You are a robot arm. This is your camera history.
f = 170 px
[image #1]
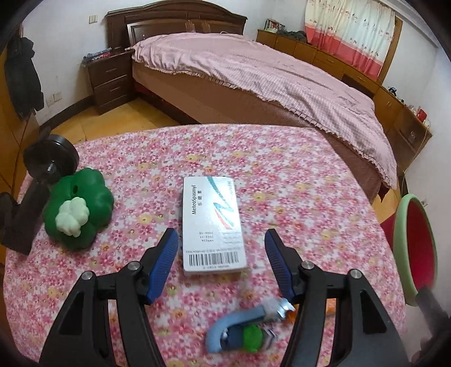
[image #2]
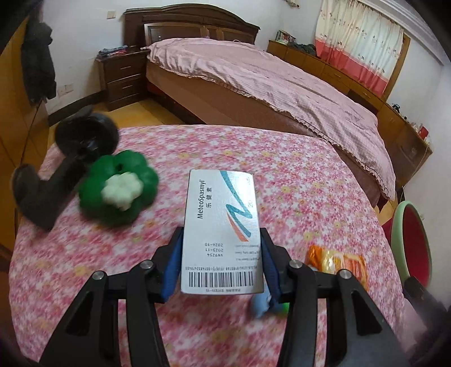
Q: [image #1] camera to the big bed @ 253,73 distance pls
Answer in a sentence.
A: The camera is 0.699 m from the big bed @ 253,73.
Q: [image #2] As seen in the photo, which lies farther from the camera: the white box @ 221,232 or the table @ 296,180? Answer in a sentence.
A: The table is more distant.
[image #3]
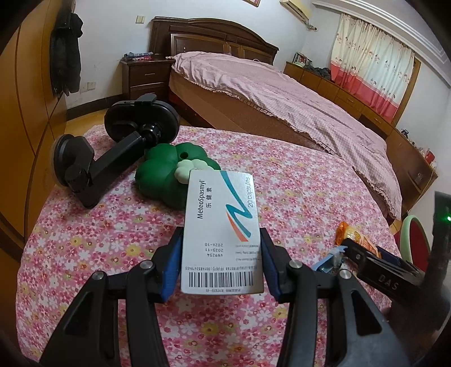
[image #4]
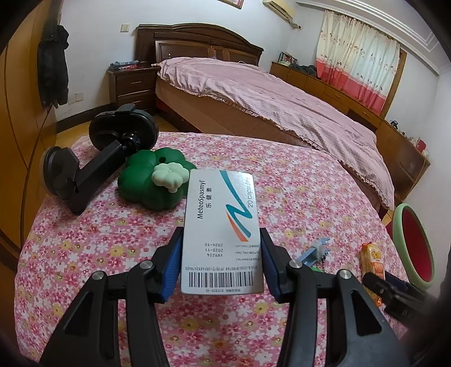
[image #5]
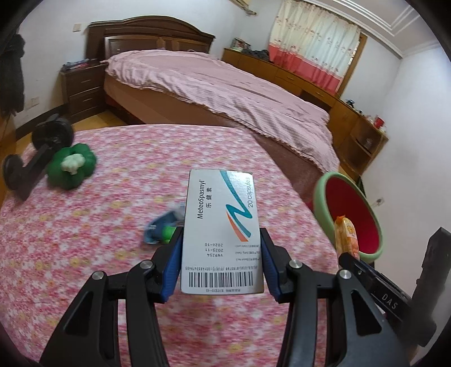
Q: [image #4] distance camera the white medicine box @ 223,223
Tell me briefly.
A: 0.107 m, roughly.
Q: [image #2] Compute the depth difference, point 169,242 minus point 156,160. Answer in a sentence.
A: I'd say -0.114 m.
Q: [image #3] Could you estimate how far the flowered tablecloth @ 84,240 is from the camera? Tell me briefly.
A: Roughly 0.115 m.
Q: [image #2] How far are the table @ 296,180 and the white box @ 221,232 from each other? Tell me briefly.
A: Looks like 0.168 m.
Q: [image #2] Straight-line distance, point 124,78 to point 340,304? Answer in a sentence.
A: The distance is about 1.684 m.
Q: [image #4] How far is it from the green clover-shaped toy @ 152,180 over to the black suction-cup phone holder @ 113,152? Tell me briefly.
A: approx 0.065 m
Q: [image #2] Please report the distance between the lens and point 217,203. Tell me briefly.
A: Depth: 0.115 m.
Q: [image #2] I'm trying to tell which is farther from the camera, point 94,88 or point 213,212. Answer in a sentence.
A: Point 94,88 sits farther back.
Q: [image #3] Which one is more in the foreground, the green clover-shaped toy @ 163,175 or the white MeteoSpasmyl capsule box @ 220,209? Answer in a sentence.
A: The white MeteoSpasmyl capsule box is nearer.
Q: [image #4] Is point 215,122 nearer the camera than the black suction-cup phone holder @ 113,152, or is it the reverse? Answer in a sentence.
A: The black suction-cup phone holder @ 113,152 is in front.
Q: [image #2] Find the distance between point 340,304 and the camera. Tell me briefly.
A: Approximately 0.046 m.
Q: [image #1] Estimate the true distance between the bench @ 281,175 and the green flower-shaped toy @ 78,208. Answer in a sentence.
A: That's roughly 0.225 m.
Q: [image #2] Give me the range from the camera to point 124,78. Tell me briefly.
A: 1.090 m, roughly.
